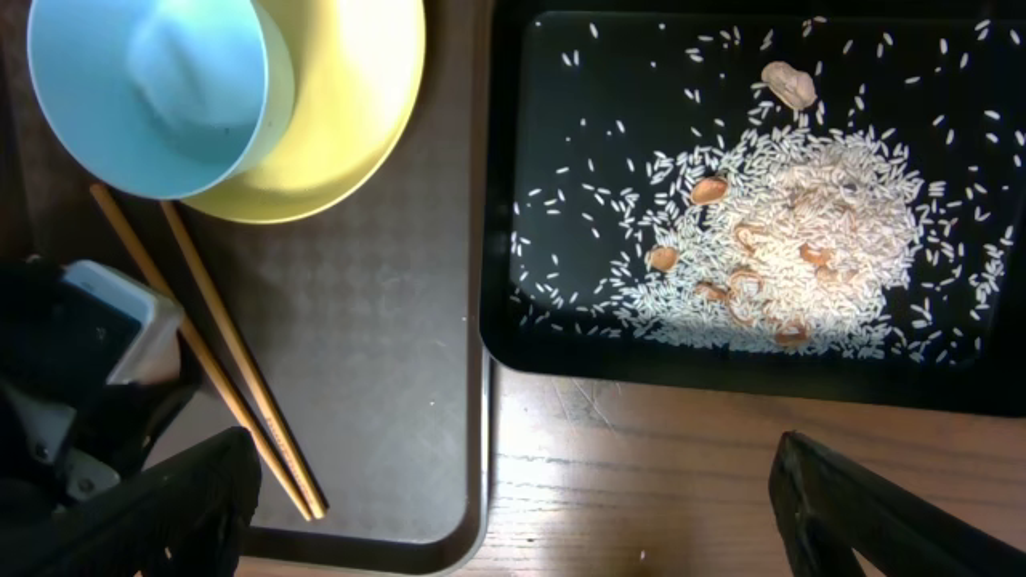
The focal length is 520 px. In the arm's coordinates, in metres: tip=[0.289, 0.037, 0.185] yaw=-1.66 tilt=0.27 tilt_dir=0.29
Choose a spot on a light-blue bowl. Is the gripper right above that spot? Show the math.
Light-blue bowl: pixel (165, 82)
Spot straight below the gripper: (546, 288)
Error right in the picture ≈ -0.210 m
Error up in the picture ≈ 0.110 m
Picture right, in the arm's axes = (cos(yaw), sin(yaw)) = (cos(-1.66), sin(-1.66)) = (-0.089, -0.996)
Picture up, in the arm's axes = (-sin(yaw), cos(yaw)) = (0.996, -0.089)
Move = error right × picture right + error up × picture up = -0.210 × (-0.089, -0.996) + 0.110 × (0.996, -0.089) = (0.128, 0.199) m
Target = tip + move = (0.289, 0.037) + (0.128, 0.199) = (0.417, 0.236) m
Distance to move = √(0.128² + 0.199²) = 0.237 m
Lined up (within 0.02 m)? 0.237 ≥ 0.02, so no
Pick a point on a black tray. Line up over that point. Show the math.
Black tray: pixel (542, 101)
Spot straight below the gripper: (546, 288)
Error right in the picture ≈ -0.004 m
Error up in the picture ≈ 0.098 m
Picture right, in the arm's axes = (cos(yaw), sin(yaw)) = (cos(-1.66), sin(-1.66)) = (-0.089, -0.996)
Picture up, in the arm's axes = (-sin(yaw), cos(yaw)) = (0.996, -0.089)
Move = error right × picture right + error up × picture up = -0.004 × (-0.089, -0.996) + 0.098 × (0.996, -0.089) = (0.098, -0.005) m
Target = tip + move = (0.289, 0.037) + (0.098, -0.005) = (0.387, 0.032) m
Distance to move = √(0.098² + (-0.005)²) = 0.098 m
Lined up before moving (within 0.02 m)? 0.098 ≥ 0.02, so no
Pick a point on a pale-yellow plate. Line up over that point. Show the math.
Pale-yellow plate: pixel (355, 39)
Spot straight below the gripper: (546, 288)
Error right in the picture ≈ -0.101 m
Error up in the picture ≈ 0.130 m
Picture right, in the arm's axes = (cos(yaw), sin(yaw)) = (cos(-1.66), sin(-1.66)) = (-0.089, -0.996)
Picture up, in the arm's axes = (-sin(yaw), cos(yaw)) = (0.996, -0.089)
Move = error right × picture right + error up × picture up = -0.101 × (-0.089, -0.996) + 0.130 × (0.996, -0.089) = (0.138, 0.089) m
Target = tip + move = (0.289, 0.037) + (0.138, 0.089) = (0.427, 0.126) m
Distance to move = √(0.138² + 0.089²) = 0.164 m
Lined up before moving (within 0.02 m)? 0.164 ≥ 0.02, so no
